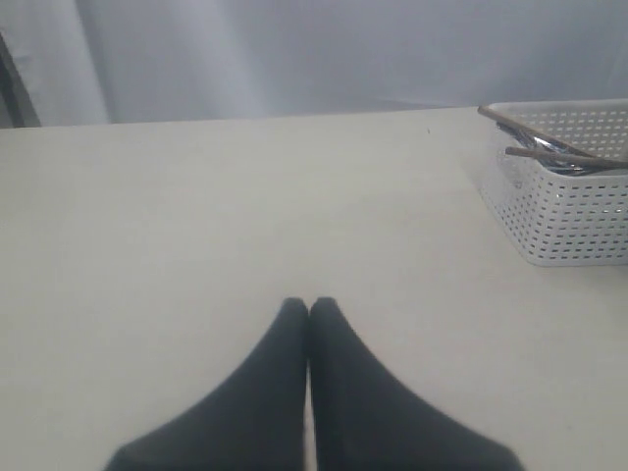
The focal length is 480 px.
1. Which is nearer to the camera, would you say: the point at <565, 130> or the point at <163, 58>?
The point at <565, 130>
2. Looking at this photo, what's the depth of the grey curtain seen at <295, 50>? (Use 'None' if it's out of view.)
662mm
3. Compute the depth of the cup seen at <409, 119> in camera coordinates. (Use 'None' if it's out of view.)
None
